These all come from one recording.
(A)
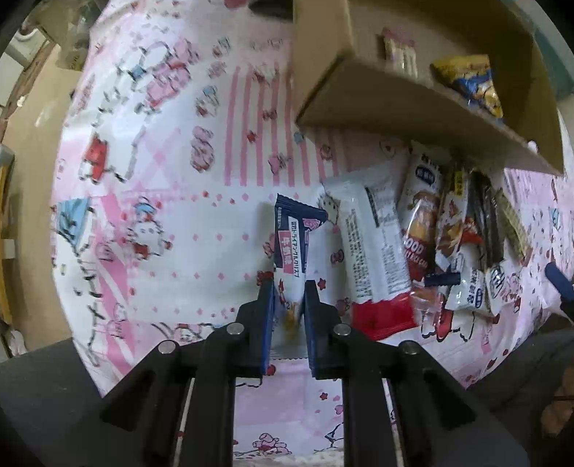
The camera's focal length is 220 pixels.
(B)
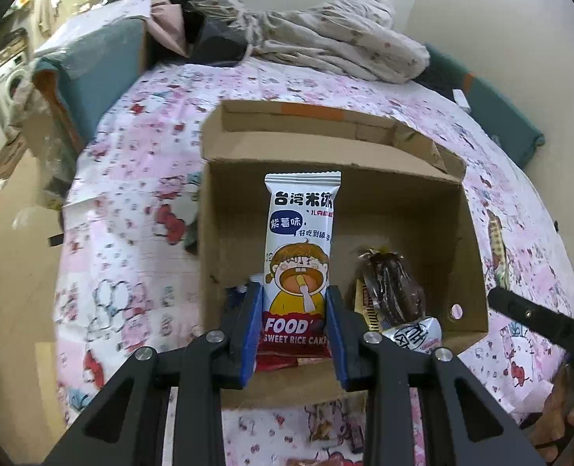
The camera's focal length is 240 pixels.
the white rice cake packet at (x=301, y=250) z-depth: 12.0 cm
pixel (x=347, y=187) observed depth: 23.3 cm
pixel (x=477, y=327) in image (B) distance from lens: 19.7 cm
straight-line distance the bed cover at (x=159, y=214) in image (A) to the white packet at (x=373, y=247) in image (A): 12.9 cm
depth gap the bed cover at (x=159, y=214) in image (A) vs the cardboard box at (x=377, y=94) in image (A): 5.0 cm
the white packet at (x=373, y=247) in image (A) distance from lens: 11.9 cm
